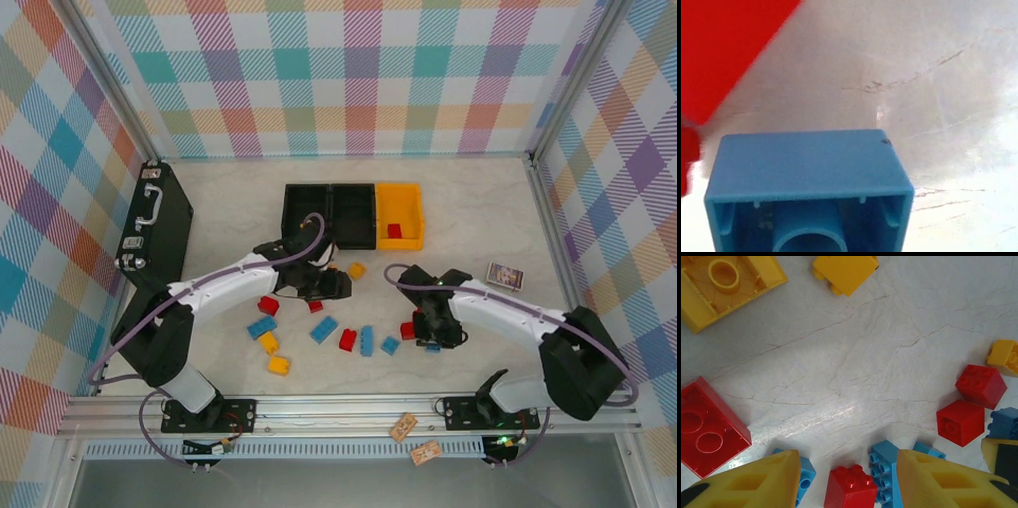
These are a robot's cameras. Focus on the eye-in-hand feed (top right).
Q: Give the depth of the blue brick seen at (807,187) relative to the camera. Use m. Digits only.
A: 0.055
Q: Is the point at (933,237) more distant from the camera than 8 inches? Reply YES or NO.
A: NO
